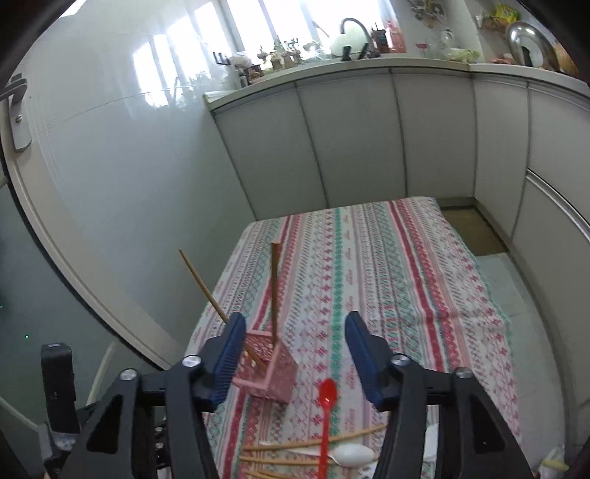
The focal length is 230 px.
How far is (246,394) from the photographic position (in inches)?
12.57

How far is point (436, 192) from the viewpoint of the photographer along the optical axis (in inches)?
37.71

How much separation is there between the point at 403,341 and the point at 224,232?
2.679 ft

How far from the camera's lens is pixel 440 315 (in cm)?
32.0

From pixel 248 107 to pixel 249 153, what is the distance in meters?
0.23

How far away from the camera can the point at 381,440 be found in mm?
217

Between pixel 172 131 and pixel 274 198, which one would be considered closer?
pixel 172 131

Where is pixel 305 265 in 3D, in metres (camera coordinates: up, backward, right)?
(-0.015, -0.521, 0.022)

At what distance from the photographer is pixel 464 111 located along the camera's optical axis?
643mm

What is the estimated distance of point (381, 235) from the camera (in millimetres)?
527

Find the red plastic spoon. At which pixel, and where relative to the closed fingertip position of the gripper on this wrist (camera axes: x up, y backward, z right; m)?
[326,405], offset (-0.172, -0.144, 0.043)

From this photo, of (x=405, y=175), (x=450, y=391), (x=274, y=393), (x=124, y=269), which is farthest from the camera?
(x=405, y=175)

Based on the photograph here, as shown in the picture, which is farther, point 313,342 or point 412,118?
point 412,118

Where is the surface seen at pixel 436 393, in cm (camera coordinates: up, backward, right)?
(-4.5, -5.6, 4.7)

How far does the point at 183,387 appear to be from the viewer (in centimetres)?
6.1

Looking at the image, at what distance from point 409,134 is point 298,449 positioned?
3.635 feet

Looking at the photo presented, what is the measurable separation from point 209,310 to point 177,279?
24.5 centimetres

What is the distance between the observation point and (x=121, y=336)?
0.32 metres
